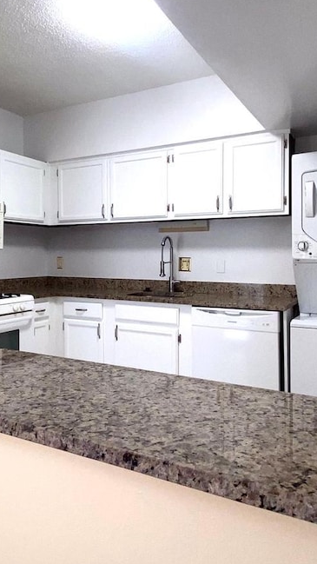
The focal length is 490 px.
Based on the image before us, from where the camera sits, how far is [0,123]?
451 centimetres

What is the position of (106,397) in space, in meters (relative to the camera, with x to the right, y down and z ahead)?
(-0.11, 0.23, 1.00)

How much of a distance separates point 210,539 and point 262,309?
2.74 meters

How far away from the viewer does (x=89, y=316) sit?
4246 mm

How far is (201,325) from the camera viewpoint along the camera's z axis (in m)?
3.66

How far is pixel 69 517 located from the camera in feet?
2.97

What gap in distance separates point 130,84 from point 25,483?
3624 mm

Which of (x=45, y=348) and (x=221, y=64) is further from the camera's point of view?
(x=45, y=348)

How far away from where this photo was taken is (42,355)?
54.8 inches

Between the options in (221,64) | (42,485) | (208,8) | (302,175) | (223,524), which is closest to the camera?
(223,524)

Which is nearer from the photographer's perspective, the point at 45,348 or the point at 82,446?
the point at 82,446

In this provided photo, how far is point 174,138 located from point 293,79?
5.30 ft

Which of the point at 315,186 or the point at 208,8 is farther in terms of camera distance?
the point at 315,186

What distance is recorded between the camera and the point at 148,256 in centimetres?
464

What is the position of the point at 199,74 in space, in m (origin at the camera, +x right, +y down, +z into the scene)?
(0.31, -1.61, 3.79)

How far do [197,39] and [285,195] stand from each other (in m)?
1.90

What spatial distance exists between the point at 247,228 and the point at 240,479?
369cm

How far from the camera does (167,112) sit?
4034mm

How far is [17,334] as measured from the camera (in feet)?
12.6

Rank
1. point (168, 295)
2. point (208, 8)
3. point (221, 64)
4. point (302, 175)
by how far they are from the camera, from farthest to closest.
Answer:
point (168, 295), point (302, 175), point (221, 64), point (208, 8)

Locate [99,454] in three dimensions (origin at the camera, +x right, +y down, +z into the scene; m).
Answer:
(-0.09, 0.26, 0.76)

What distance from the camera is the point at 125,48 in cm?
322

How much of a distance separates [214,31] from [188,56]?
5.40 feet
